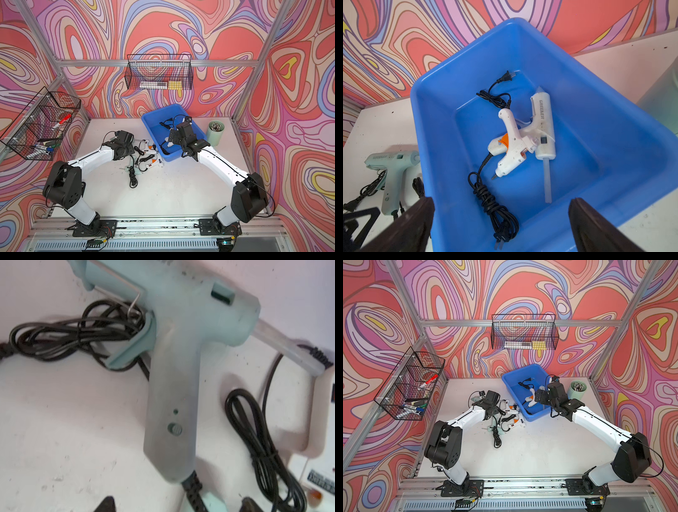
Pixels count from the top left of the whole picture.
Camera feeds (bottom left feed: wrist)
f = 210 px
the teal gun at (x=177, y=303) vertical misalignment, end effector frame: 2.9 inches up.
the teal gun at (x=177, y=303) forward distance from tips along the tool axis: 3.4 inches.
